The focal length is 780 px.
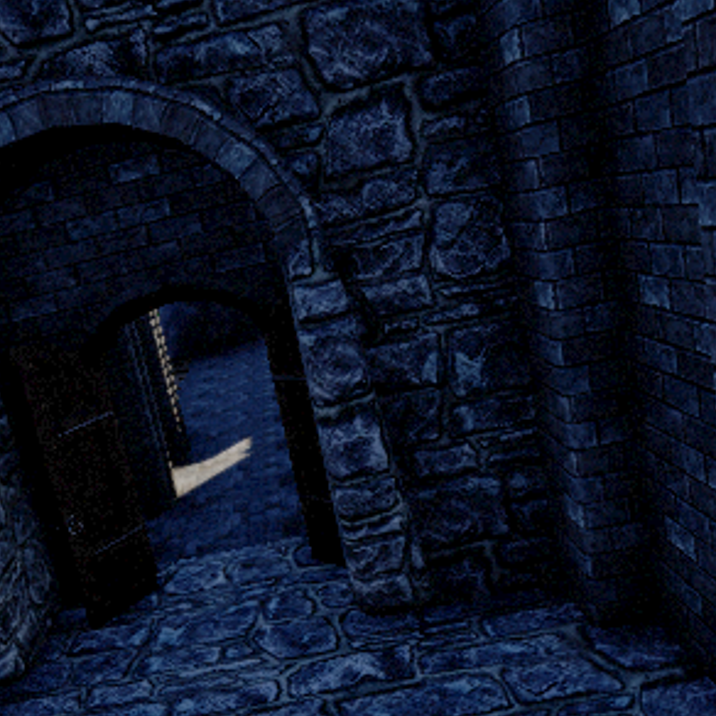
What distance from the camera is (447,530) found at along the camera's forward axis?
617 centimetres

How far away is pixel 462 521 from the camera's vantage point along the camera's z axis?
243 inches

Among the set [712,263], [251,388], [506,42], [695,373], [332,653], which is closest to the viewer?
[712,263]

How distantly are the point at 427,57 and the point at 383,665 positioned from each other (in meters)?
4.19

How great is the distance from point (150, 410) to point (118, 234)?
3.36 metres

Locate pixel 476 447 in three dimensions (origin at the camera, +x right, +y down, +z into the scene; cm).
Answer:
(83, 68, 608)

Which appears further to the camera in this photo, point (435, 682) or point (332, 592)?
point (332, 592)

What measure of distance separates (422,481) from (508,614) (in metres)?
1.16

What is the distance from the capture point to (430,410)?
5986 millimetres

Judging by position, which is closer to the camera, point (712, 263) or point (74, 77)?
point (712, 263)

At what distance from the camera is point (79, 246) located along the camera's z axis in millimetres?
6647

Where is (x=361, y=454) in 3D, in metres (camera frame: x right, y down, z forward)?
(-0.02, 0.71, 5.73)

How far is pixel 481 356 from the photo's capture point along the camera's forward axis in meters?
5.96

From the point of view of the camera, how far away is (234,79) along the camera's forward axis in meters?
5.38

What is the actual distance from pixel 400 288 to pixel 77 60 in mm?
2737

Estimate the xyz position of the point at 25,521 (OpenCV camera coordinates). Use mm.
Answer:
(-3059, 1497, 6700)

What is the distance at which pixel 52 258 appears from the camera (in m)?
6.63

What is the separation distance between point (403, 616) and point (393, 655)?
53cm

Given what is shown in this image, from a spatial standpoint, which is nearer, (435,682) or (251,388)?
(435,682)

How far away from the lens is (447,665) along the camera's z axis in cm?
550

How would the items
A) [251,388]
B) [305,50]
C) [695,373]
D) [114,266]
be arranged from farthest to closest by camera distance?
[251,388]
[114,266]
[305,50]
[695,373]

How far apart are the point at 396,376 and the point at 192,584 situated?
3.07 meters

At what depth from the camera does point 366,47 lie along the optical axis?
5.47 m
